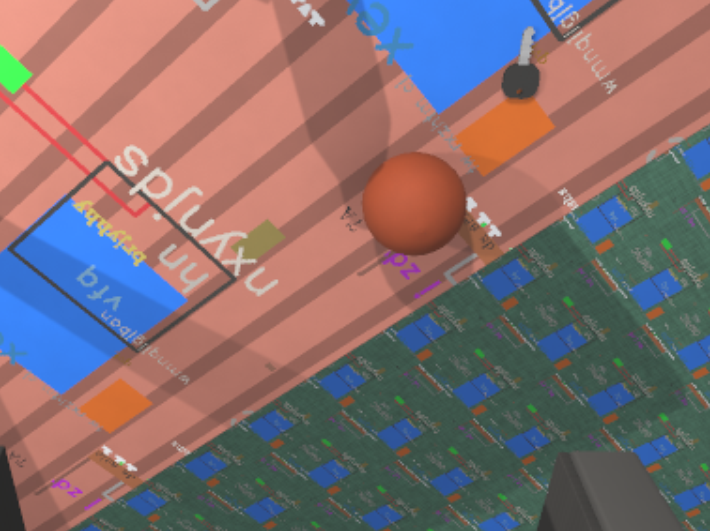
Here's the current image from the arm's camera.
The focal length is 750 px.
> Less than 0.7 meters from the camera: is that where the key at x=523, y=72 is? Reply YES or NO.
YES.
> Checking: how far is pixel x=660, y=323 from my camera right now?
Approx. 1.44 meters.
> Pixel x=361, y=520 nearer to the lens than pixel x=397, y=32? Reply YES or NO.
NO.
> From the camera's point of view, how much farther is pixel x=677, y=378 than pixel x=181, y=171?
Approx. 1.01 meters.
